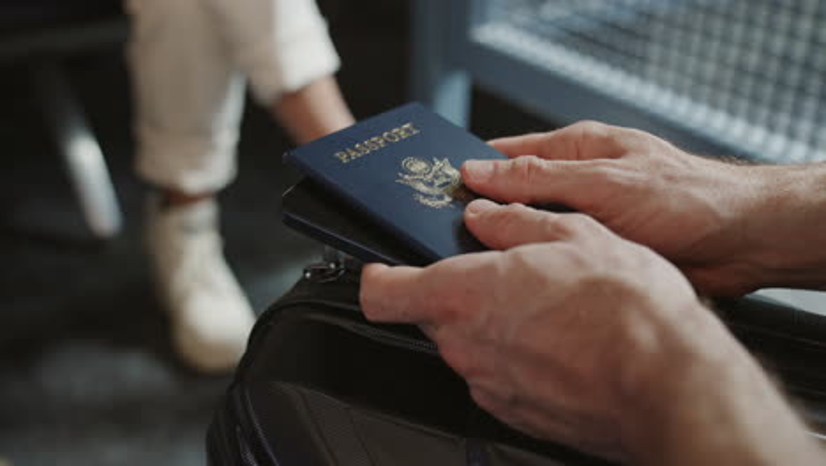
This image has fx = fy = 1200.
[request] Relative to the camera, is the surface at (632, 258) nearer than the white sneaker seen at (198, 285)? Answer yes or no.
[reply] yes
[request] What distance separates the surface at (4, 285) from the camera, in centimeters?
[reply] 130.3 cm.
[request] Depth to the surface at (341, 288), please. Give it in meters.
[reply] About 0.678 m.
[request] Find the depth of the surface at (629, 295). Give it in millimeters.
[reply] The camera is 585 mm from the surface at (629, 295).
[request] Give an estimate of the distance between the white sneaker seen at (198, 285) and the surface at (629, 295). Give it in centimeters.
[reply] 72.5 cm or so.
